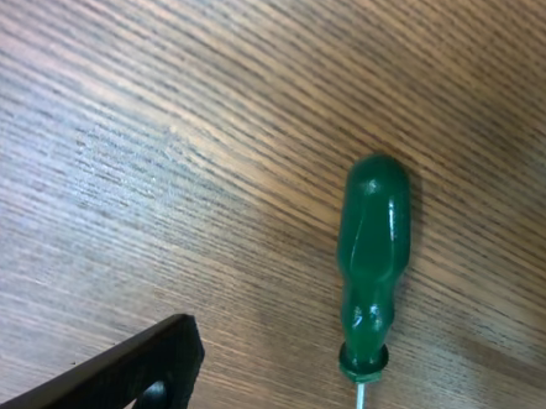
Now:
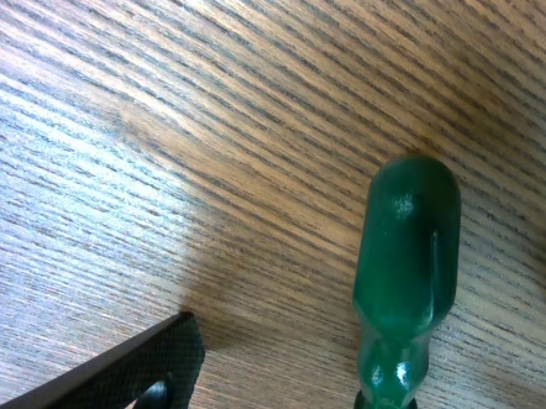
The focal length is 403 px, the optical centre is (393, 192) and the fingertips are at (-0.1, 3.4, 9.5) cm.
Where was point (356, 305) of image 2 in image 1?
[338, 264]
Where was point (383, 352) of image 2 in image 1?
[359, 299]
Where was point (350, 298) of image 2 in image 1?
[335, 265]
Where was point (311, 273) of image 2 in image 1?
[306, 246]
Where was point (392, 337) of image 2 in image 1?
[365, 285]
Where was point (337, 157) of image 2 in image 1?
[325, 157]
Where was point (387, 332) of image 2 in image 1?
[361, 281]
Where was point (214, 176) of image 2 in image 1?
[235, 171]
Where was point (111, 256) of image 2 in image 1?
[154, 234]
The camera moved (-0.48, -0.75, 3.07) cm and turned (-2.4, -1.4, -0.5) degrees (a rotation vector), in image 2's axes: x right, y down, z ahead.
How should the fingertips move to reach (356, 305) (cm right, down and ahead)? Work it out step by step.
In image 1: (338, 264)
Lens distortion: small
Corrected for the turn = (338, 264) rotated by (2.4, 1.4, 0.5) degrees = (348, 246)
Parallax in y = 246 − 305 = -59 px
Pixels from centre = 246 − 192 = 54 px
Depth = (focal length × move down − pixels from centre × move ahead) / parallax = (403 × (-0.75) − 54 × 3.07) / (-59) = (-302.25 − 165.78) / (-59) = -468.03 / (-59) = 7.9 cm
Right of the camera = (x − centre x) × depth / focal length = (356 − 393) × 7.9 / 403 = -0.7 cm
Down from the camera = (y − centre y) × depth / focal length = (305 − 192) × 7.9 / 403 = 2.2 cm
From the fingertips = (right, down, depth) − fingertips = (-0.7, 2.2, 7.9) − (-0.1, 3.4, 9.5) = (-0.6, -1.2, -1.6) cm
Would closing now pinch that exact spot? maybe
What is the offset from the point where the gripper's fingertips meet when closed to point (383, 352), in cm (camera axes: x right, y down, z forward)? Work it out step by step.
In image 1: (359, 299)
Lens distortion: small
Corrected for the turn = (359, 299) rotated by (2.4, 1.4, 0.5) degrees = (368, 281)
Parallax in y = 281 − 352 = -71 px
Pixels from centre = 281 − 192 = 89 px
Depth = (focal length × move down − pixels from centre × move ahead) / parallax = (403 × (-0.75) − 89 × 3.07) / (-71) = (-302.25 − 273.23) / (-71) = -575.48 / (-71) = 8.1 cm
Right of the camera = (x − centre x) × depth / focal length = (383 − 393) × 8.1 / 403 = -0.2 cm
Down from the camera = (y − centre y) × depth / focal length = (352 − 192) × 8.1 / 403 = 3.2 cm
From the fingertips = (right, down, depth) − fingertips = (-0.2, 3.2, 8.1) − (-0.1, 3.4, 9.5) = (-0.1, -0.2, -1.4) cm
Would closing now pinch that exact spot? yes
